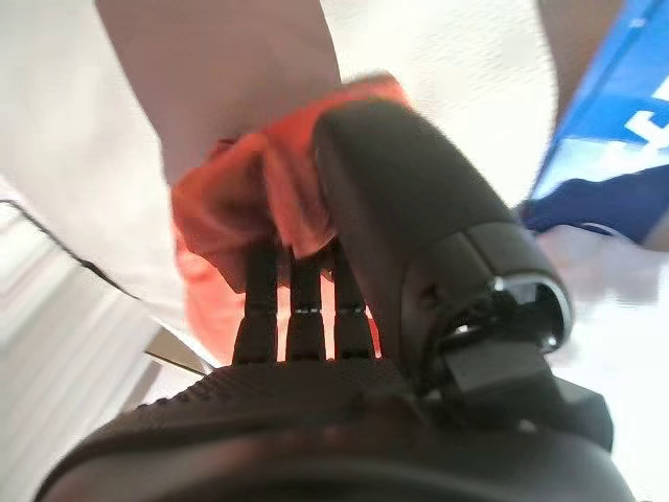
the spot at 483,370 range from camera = 1.8 in
